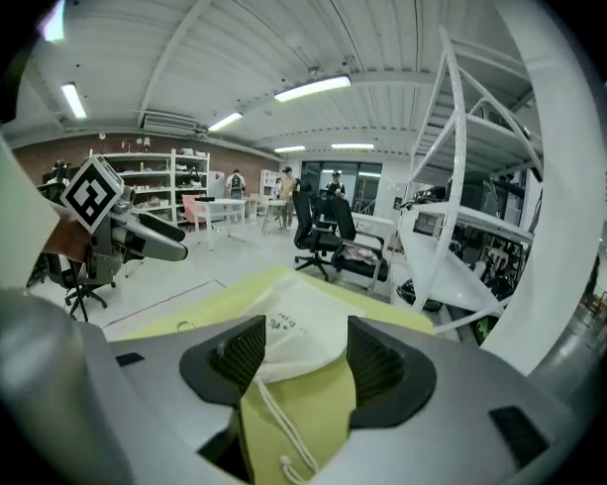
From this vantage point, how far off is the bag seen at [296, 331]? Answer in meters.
0.31
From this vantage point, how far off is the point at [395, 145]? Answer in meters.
3.57
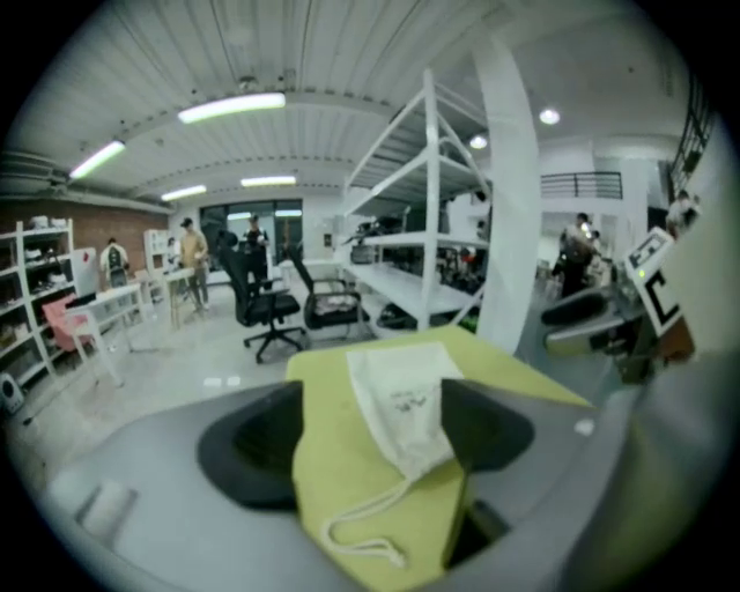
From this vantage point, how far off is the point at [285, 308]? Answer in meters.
1.40
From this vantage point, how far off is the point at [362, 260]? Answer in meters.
5.58
